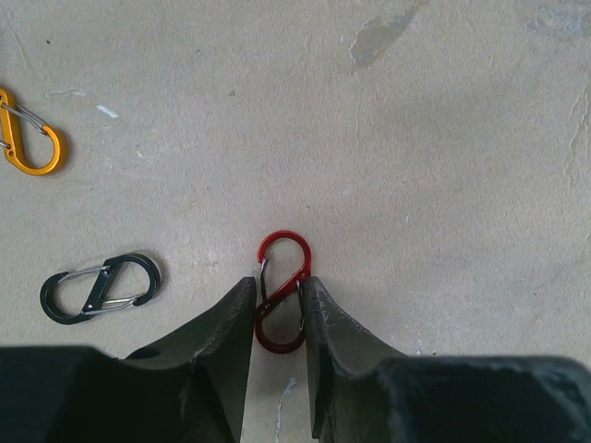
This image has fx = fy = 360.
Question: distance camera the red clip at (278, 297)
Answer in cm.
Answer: 15.1

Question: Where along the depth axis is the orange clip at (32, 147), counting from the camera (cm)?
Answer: 15.0

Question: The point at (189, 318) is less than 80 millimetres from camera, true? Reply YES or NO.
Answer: NO

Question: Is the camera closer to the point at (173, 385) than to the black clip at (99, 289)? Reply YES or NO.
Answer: YES

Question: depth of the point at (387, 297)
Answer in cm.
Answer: 15.2

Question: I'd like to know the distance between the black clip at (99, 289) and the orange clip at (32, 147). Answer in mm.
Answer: 67

